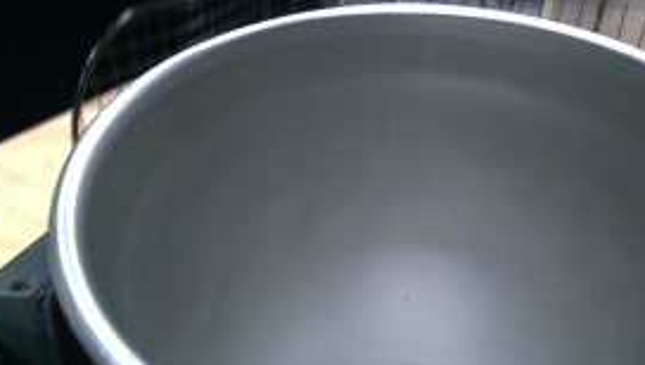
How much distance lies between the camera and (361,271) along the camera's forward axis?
0.143m

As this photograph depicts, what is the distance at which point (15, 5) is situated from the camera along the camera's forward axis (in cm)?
115.0

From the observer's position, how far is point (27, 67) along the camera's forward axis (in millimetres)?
1212

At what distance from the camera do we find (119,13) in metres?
1.385

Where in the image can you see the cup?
[444,228]

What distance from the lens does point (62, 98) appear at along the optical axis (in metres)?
1.312

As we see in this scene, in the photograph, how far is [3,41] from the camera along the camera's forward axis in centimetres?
115.2

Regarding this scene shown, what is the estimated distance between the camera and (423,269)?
142 mm

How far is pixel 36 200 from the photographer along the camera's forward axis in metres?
0.431
